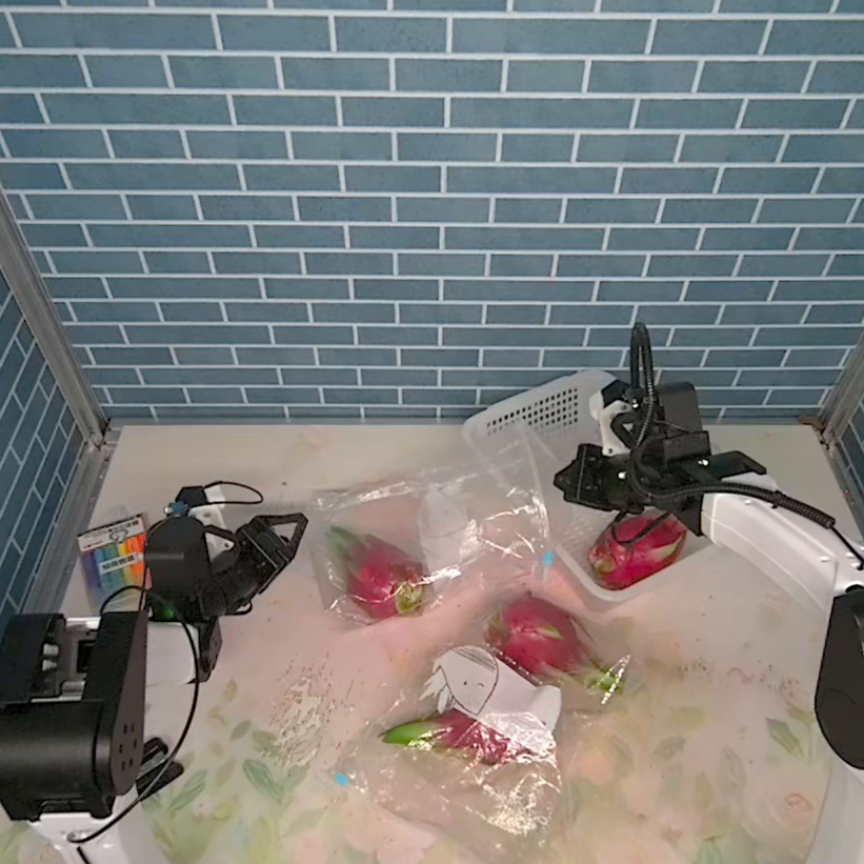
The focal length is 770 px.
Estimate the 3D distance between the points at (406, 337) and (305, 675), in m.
0.50
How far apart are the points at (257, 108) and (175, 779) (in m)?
0.77
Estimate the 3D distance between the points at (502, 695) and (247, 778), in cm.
30.5
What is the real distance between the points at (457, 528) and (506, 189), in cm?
43.1
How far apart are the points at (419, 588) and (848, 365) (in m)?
0.76
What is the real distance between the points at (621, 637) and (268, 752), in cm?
46.1
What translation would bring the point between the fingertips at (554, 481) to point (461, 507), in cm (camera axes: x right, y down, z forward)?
-11.2, 3.4, 7.3
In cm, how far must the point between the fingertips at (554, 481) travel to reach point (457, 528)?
14.5
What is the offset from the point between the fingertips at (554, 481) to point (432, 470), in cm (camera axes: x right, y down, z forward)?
-15.1, -1.5, 6.1
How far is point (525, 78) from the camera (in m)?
0.86
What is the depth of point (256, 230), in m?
1.01
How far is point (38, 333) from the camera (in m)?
1.10
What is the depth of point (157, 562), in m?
0.76
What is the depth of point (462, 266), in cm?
104.5
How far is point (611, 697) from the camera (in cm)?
87.8
